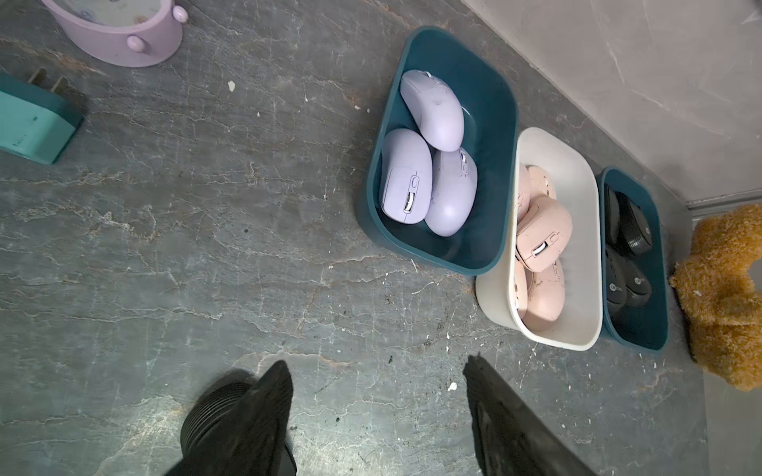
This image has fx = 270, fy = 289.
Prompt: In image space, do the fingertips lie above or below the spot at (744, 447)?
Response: The fingertips appear above the spot at (744, 447) in the picture.

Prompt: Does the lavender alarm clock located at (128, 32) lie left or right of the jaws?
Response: Left, no doubt.

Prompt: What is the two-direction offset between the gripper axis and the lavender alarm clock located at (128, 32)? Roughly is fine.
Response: In the tool frame, pointing the fingers straight at the lavender alarm clock located at (128, 32) calls for a shift of 20 cm left and 12 cm up.

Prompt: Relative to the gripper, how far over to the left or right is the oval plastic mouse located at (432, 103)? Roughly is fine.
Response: Estimate: 6 cm right.

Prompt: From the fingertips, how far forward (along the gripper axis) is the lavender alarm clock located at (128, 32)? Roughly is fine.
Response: The lavender alarm clock located at (128, 32) is 19 cm ahead.

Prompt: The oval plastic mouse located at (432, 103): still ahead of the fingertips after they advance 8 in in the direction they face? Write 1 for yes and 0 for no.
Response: 1

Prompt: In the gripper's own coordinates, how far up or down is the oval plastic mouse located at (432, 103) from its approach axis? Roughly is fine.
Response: For the arm to point straight at the oval plastic mouse located at (432, 103), its up/down shift in the gripper's frame is 7 cm up.

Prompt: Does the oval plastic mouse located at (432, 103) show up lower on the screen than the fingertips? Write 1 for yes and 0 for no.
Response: 0.

